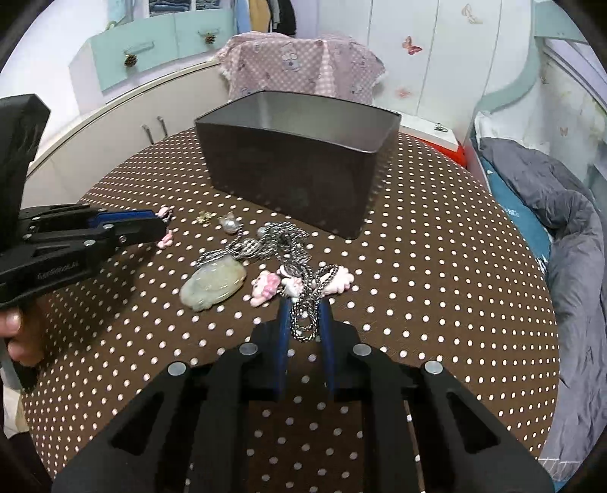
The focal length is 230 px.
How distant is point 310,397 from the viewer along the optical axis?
0.098 m

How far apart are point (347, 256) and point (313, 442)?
0.372 feet

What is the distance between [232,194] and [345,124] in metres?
0.119

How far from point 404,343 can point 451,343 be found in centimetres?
3.3

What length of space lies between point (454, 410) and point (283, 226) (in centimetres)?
14.4

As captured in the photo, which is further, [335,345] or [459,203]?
[459,203]

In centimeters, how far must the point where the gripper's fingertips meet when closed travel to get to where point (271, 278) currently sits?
2.7

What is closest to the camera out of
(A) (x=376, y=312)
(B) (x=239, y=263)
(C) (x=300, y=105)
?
(A) (x=376, y=312)

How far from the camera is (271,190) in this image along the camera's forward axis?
0.166 m

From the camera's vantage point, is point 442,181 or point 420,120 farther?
point 420,120

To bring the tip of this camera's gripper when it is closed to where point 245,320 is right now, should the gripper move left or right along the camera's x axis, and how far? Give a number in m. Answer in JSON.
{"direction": "left", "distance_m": 0.033}

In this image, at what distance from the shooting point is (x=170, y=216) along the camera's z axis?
178mm

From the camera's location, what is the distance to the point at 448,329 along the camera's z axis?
117mm

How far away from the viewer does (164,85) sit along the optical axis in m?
0.576

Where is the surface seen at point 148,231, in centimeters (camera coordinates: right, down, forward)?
(-10.7, -1.1, 13.9)

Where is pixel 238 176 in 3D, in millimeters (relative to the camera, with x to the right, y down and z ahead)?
(-50, -55, 173)

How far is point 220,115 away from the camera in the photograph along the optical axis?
171 millimetres

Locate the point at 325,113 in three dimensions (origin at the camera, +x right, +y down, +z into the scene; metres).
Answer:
(0.021, -0.124, 0.191)

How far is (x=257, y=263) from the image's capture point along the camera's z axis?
5.89 inches

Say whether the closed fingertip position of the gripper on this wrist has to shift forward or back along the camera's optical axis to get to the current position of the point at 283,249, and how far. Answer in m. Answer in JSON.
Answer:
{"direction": "forward", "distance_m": 0.024}

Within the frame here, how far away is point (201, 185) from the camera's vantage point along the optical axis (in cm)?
20.5

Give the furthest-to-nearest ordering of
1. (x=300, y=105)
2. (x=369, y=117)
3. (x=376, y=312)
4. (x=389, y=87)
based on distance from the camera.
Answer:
(x=389, y=87), (x=300, y=105), (x=369, y=117), (x=376, y=312)

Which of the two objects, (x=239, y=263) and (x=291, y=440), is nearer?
(x=291, y=440)

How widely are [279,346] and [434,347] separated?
92 mm

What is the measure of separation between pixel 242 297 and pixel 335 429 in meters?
0.090

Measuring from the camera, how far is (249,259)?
0.495 ft

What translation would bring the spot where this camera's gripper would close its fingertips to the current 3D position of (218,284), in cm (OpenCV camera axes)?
(-5.0, -1.5, 0.0)
